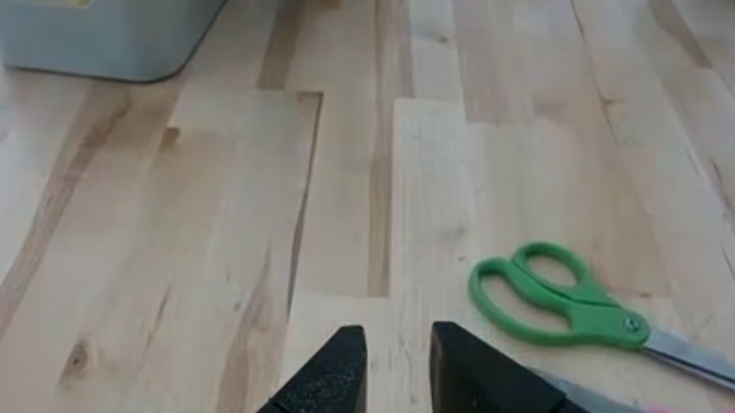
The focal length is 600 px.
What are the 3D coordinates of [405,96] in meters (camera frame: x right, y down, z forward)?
(0.023, -0.069, 0.380)

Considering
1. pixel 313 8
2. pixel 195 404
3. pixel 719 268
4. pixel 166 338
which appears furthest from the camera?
pixel 313 8

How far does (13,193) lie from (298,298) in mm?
163

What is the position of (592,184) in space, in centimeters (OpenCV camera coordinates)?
(12.3, -1.2, 33.2)

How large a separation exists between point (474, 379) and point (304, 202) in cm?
23.4

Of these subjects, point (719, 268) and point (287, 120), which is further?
point (287, 120)

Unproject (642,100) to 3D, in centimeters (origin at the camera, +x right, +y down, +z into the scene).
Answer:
(17.6, -6.8, 39.4)

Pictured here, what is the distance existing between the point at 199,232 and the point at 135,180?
0.054 meters

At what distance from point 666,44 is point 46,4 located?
413mm

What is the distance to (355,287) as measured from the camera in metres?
0.272

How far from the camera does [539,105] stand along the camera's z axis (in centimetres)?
38.2

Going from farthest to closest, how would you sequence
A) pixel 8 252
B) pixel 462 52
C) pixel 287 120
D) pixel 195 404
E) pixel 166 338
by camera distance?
1. pixel 462 52
2. pixel 287 120
3. pixel 8 252
4. pixel 166 338
5. pixel 195 404

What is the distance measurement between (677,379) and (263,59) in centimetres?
30.2

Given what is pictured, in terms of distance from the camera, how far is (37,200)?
0.297 meters

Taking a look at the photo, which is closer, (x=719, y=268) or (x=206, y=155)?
(x=719, y=268)

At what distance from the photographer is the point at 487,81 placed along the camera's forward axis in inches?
15.65

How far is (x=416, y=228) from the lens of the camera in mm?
300

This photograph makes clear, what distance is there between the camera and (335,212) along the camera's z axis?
1.000 feet

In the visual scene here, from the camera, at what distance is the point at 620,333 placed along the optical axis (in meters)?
0.256

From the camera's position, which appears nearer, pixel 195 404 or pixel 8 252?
pixel 195 404

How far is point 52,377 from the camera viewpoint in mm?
230

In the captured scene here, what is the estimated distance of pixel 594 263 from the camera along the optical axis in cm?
29.1

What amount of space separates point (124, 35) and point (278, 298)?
0.190m
